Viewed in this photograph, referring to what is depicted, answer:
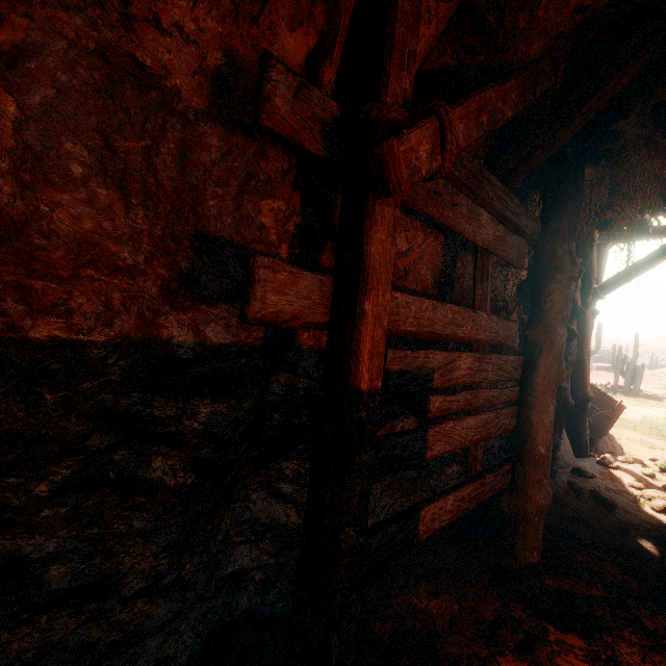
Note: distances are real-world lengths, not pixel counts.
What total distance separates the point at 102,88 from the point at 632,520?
6.29 m

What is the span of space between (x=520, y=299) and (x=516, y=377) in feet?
5.18

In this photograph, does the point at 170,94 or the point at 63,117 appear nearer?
the point at 63,117

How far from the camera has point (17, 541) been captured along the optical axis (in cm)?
131

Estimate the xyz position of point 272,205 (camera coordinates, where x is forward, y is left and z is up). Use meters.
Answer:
(1.51, 0.28, 0.58)

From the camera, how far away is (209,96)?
52.8 inches

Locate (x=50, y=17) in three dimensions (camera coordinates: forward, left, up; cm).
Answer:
(98, 83, 93)

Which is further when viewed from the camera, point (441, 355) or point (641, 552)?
point (641, 552)

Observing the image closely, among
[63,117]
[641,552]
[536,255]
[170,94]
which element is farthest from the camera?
[641,552]

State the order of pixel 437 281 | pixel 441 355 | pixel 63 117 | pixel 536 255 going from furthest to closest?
pixel 536 255 → pixel 437 281 → pixel 441 355 → pixel 63 117

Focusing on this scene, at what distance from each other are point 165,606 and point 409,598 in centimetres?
191

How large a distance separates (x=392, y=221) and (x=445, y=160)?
0.98ft

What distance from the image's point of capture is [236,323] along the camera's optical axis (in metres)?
1.59

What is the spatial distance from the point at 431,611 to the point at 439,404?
1762 mm

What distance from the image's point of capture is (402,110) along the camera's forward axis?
1.30 metres

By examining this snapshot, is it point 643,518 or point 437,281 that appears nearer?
point 437,281

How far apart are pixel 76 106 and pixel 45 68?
106mm

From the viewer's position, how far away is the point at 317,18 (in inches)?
49.7

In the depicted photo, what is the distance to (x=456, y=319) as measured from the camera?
2211 mm

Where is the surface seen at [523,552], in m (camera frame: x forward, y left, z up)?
(3.08, -1.77, -2.02)

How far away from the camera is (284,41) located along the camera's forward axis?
129 centimetres

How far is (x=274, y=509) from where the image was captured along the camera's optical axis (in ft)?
7.54

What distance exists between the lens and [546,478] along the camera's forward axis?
3.08 m
